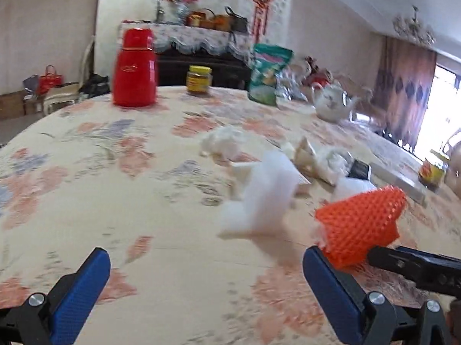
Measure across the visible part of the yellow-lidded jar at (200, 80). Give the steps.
Real span ≈ 9.7 cm
Edge pixels: (185, 79), (212, 81)
Span in pixels = sqrt((212 - 185)^2 + (81 - 79)^2) = 27 px
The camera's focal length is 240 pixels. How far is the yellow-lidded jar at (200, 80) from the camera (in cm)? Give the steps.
Distance = focal length * real span / span in pixels = 240 * 9.7 / 27 = 86.2 cm
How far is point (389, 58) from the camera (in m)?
3.65
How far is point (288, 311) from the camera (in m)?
0.17
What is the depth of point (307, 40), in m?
3.20
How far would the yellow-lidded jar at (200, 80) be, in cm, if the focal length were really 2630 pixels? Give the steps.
Distance = focal length * real span / span in pixels = 2630 * 9.7 / 27 = 944.9 cm
